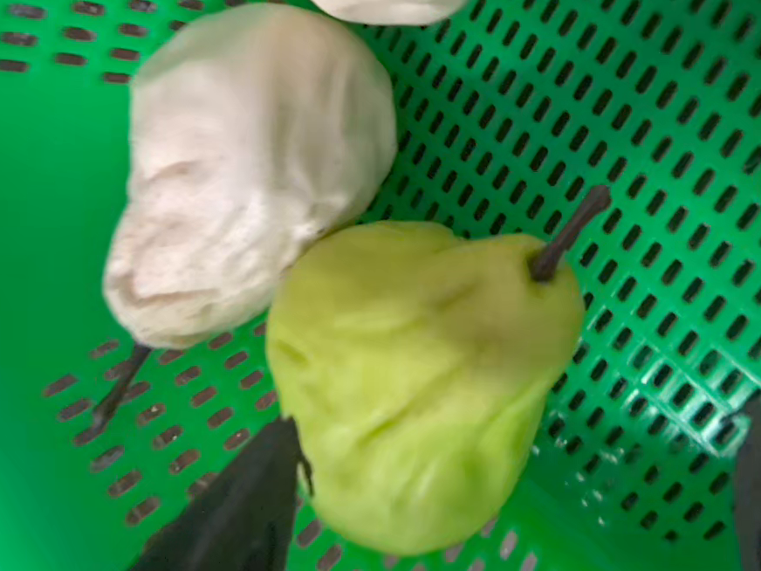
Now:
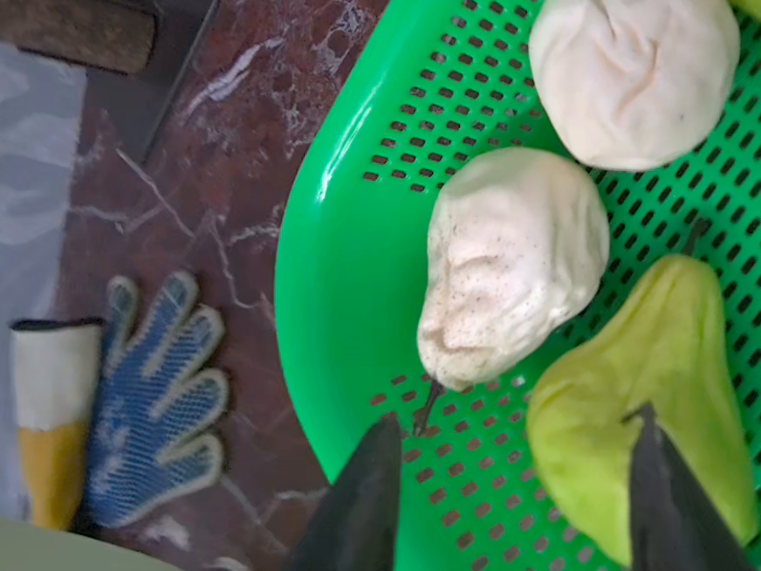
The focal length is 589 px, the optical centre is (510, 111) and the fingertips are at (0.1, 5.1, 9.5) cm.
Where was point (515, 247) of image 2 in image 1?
[216, 146]
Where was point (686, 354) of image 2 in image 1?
[504, 262]
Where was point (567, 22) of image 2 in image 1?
out of view
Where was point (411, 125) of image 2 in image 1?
out of view
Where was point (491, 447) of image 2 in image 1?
[249, 415]
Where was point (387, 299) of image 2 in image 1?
[82, 235]
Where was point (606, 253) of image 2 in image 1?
[391, 141]
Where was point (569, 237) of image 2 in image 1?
[312, 123]
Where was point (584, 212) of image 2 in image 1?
[342, 87]
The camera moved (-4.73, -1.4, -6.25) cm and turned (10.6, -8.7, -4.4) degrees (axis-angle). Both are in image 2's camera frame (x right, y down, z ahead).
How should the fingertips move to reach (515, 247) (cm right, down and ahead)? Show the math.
Match in image 1: (216, 146)
Lens distortion: small
Corrected for the turn = (216, 146) rotated by (-10.6, 8.7, 4.4) degrees = (309, 233)
Shift in x = 309 - 515 = -206 px
Pixels from centre = 309 - 510 = -201 px
Depth = (focal length · move right - pixels from centre · move ahead) / shift = (589 · (-4.73) - (-201) · (-6.25)) / (-206) = (-2785.97 - 1256.25) / (-206) = -4042.22 / (-206) = 19.6 cm
Right of the camera ≈ 0.2 cm
Down from the camera ≈ 4.2 cm
Offset = (right, down, depth) - fingertips = (0.2, 4.2, 19.6) - (0.1, 5.1, 9.5) = (0.1, -0.9, 10.1) cm
Between the fingers? no
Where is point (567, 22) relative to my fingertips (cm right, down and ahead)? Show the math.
Match in image 1: out of view, so can't triangulate
Depth by eye ≈ 20.7 cm
Right of the camera ≈ 2.0 cm
Down from the camera ≈ -2.9 cm
Offset = (right, down, depth) - fingertips = (2.0, -2.9, 20.7) - (0.1, 5.1, 9.5) = (1.9, -8.0, 11.2) cm
Between the fingers? no
